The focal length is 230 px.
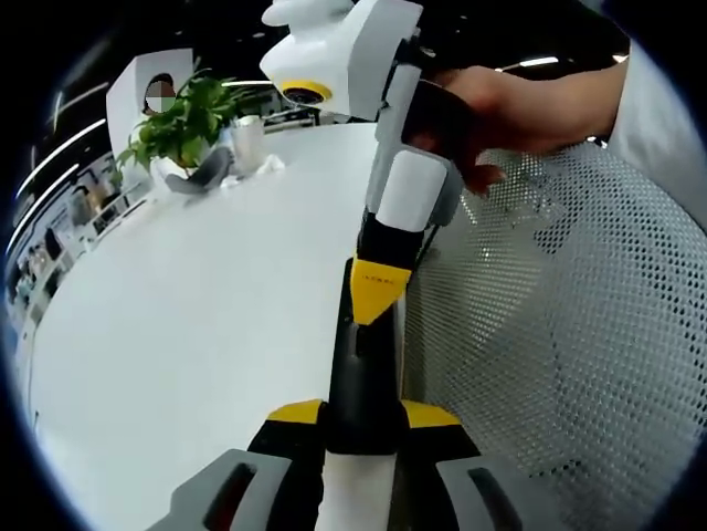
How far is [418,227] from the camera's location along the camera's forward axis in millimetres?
85

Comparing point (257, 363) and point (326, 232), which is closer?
point (257, 363)

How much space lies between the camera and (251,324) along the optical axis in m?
0.163

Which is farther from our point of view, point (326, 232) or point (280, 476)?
point (326, 232)

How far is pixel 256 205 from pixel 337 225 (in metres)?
0.159

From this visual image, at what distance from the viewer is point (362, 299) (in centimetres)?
11.1

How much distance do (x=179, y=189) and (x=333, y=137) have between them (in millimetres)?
584

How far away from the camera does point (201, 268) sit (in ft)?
0.710

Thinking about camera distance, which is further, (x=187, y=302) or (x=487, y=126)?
(x=187, y=302)

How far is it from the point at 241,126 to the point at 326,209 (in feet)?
1.131

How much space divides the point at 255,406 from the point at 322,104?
0.178 m

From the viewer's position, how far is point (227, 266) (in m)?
0.216

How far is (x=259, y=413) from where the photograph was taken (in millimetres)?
116

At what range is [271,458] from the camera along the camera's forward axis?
2.06 inches

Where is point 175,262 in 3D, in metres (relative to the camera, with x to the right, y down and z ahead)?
(-0.249, -0.029, 0.229)

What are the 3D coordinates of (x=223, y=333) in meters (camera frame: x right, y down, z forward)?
(-0.112, 0.038, 0.157)

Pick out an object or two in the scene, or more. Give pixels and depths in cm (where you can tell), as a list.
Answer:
- white mesh chair (552, 332)
- white table (199, 310): 17.3 cm
- black remote (359, 382): 11.3 cm
- potted plant (182, 122)
- cup (245, 138): 39.4 cm

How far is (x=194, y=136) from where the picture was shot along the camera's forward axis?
0.343 metres
